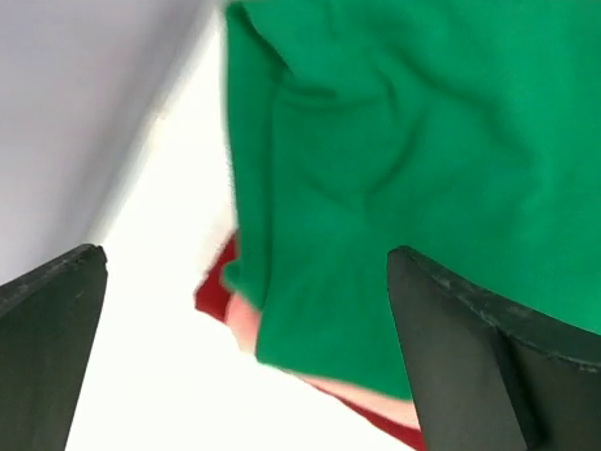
If you stretched a string from the spot at pixel 46,403 straight to the spot at pixel 278,249, how long would it be? Roughly is fine. Answer in a sentence.
Answer:
Measured point to point, the spot at pixel 46,403 and the spot at pixel 278,249 are 13 cm apart.
Give me the range from the camera to the spot at pixel 274,205. Roughly is fine. Answer in a sentence.
Answer:
Along the camera's viewing axis, the spot at pixel 274,205 is 23 cm out.
what is distance between the spot at pixel 134,260 and the spot at pixel 588,192
Roughly is fine. Answer in a sentence.
Answer:
Going straight from the spot at pixel 134,260 to the spot at pixel 588,192 covers 26 cm.
is the camera less than 9 cm away from the spot at pixel 46,403
Reply YES or NO.
Answer:
NO
which is nearer, the spot at pixel 180,160 or the spot at pixel 278,249
Answer in a sentence.
Answer:
When the spot at pixel 180,160 and the spot at pixel 278,249 are compared by distance to the camera, the closer is the spot at pixel 278,249.
How far away does the spot at pixel 134,260 sit from the point where this was shot? Roughly is fine. Answer in a sentence.
Answer:
The spot at pixel 134,260 lies at roughly 33 cm from the camera.
What's the distance to the spot at pixel 318,400 from the camera position? Roughly is fine. Answer in a sentence.
Answer:
The camera depth at the spot at pixel 318,400 is 32 cm.
Give the depth of the spot at pixel 588,192 relative to the camera. Roughly is fine. Answer in a sentence.
Answer:
Judging by eye, the spot at pixel 588,192 is 22 cm from the camera.
